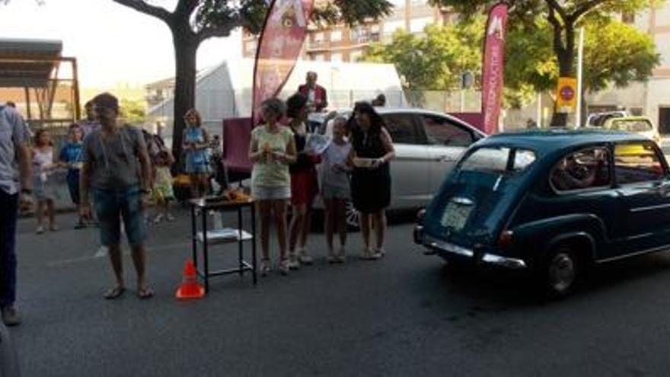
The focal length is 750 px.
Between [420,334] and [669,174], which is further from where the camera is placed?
[669,174]

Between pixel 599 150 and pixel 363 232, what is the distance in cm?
263

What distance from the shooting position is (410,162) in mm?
9922

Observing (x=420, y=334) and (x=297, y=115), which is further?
(x=297, y=115)

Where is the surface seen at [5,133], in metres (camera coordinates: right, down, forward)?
(-2.54, -0.42, 5.79)

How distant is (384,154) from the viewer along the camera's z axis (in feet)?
25.6

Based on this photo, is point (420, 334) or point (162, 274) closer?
point (420, 334)

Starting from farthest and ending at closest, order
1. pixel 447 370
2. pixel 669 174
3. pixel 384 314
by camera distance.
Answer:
pixel 669 174 → pixel 384 314 → pixel 447 370

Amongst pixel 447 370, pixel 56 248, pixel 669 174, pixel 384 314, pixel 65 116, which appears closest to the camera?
pixel 447 370

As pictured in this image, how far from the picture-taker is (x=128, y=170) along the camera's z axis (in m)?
6.37

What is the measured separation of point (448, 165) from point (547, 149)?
3731 mm

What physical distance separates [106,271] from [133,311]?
179cm

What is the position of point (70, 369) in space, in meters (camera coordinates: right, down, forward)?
(-1.74, 1.19, 4.94)

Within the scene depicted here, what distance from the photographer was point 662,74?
56719mm

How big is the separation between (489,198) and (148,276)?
349 cm

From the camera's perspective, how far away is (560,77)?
66.8 ft

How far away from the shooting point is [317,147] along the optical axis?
765 cm

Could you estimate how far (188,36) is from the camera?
46.9ft

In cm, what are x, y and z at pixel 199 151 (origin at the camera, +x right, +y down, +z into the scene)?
(-213, -59, 1179)

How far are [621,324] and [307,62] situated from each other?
2799cm

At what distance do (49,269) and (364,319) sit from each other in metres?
3.99

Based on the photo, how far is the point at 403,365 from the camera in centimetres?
494

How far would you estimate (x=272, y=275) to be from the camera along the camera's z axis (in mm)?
7500
